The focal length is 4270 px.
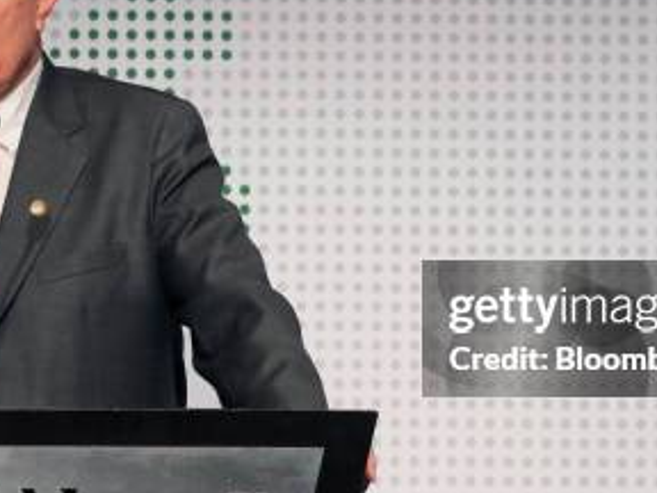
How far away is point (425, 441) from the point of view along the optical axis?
8408mm

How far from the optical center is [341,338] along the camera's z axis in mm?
8372

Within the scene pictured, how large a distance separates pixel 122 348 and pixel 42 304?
0.18 m

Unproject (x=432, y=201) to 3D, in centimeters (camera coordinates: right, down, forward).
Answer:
(20, -9, 838)

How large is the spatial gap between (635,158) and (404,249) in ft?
1.64

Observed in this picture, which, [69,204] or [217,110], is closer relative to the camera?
[69,204]

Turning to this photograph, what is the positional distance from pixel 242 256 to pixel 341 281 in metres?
2.13

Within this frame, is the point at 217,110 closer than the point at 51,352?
No

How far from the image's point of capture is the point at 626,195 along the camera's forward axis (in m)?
8.45

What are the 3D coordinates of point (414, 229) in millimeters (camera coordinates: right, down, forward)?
(168, -34, 8377)

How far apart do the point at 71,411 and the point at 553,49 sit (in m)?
4.00

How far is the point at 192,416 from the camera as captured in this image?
4.53 metres

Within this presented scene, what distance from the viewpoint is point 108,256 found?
630 cm

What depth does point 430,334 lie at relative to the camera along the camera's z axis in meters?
8.40

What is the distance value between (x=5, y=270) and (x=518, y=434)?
8.05 ft

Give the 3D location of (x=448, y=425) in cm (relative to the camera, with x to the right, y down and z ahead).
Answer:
(24, 35, 842)

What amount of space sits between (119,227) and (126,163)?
0.12 metres

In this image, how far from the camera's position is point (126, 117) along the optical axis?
649 cm

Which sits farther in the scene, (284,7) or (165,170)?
(284,7)

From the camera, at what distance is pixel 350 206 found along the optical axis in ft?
27.5

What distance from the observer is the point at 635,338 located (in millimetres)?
8439

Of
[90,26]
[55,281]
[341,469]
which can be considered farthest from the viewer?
[90,26]

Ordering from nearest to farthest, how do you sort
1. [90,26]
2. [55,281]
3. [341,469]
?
1. [341,469]
2. [55,281]
3. [90,26]
